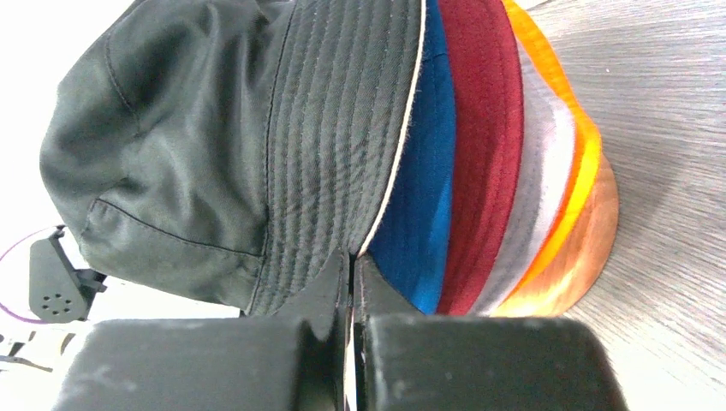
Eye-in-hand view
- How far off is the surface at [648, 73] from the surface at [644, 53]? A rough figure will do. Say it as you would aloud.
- Fifteen millimetres
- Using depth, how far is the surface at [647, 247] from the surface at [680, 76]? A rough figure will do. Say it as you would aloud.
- Ninety-eight millimetres
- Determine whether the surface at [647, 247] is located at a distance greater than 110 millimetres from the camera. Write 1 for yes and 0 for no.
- 1
